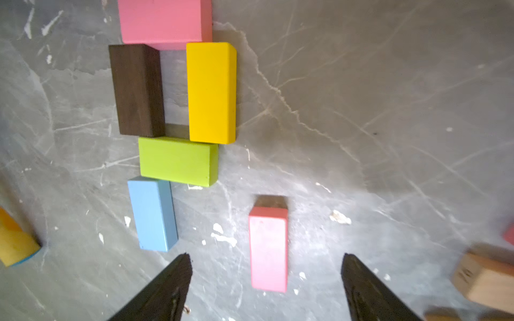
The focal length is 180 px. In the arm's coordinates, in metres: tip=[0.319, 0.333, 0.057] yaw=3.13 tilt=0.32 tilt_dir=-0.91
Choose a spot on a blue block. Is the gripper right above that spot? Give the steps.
Blue block: pixel (152, 214)
Spot straight below the gripper: (274, 224)
Error right in the picture ≈ -0.103 m
Error up in the picture ≈ -0.003 m
Picture right, in the arm's axes = (cos(yaw), sin(yaw)) = (cos(3.13), sin(3.13)) = (-1.000, 0.012)
Picture up, in the arm's axes = (-sin(yaw), cos(yaw)) = (-0.012, -1.000)
Move = error right × picture right + error up × picture up = -0.103 × (-1.000, 0.012) + (-0.003) × (-0.012, -1.000) = (0.103, 0.002) m
Goal = tip + move = (0.319, 0.333) + (0.103, 0.002) = (0.422, 0.335) m
Distance to move = √(0.103² + 0.002²) = 0.103 m
Lined up (within 0.02 m)? 0.103 ≥ 0.02, so no
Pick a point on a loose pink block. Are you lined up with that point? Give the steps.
Loose pink block: pixel (268, 250)
Spot straight below the gripper: (274, 224)
Error right in the picture ≈ -0.004 m
Error up in the picture ≈ -0.021 m
Picture right, in the arm's axes = (cos(yaw), sin(yaw)) = (cos(3.13), sin(3.13)) = (-1.000, 0.012)
Picture up, in the arm's axes = (-sin(yaw), cos(yaw)) = (-0.012, -1.000)
Move = error right × picture right + error up × picture up = -0.004 × (-1.000, 0.012) + (-0.021) × (-0.012, -1.000) = (0.004, 0.021) m
Goal = tip + move = (0.319, 0.333) + (0.004, 0.021) = (0.323, 0.354) m
Distance to move = √(0.004² + 0.021²) = 0.021 m
Lined up (within 0.02 m)? 0.021 ≥ 0.02, so no
